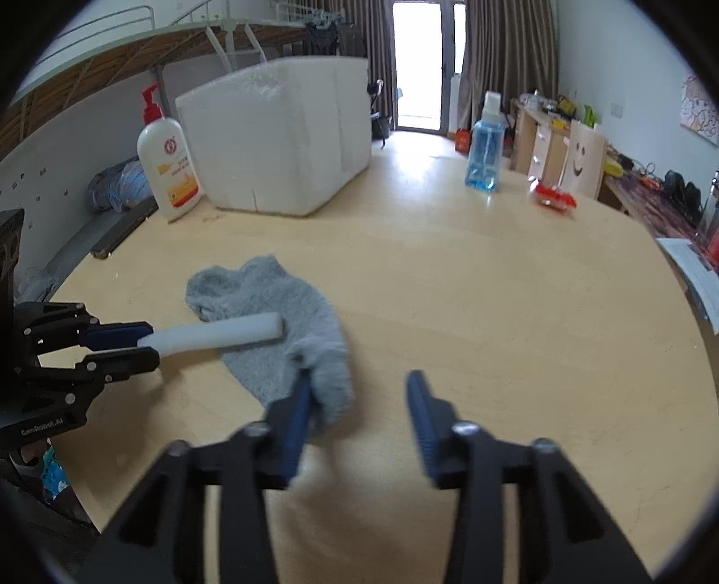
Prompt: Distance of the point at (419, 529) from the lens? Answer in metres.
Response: The camera is 0.095 m from the point at (419, 529).

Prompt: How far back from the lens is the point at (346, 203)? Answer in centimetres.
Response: Around 28.7 cm.

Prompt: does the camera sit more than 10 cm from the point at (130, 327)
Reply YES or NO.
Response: YES

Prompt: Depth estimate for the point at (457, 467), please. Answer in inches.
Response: It's about 2.6 in away.

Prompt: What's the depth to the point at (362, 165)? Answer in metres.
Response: 0.336 m or so.

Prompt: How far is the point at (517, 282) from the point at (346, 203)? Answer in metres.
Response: Around 0.193 m.

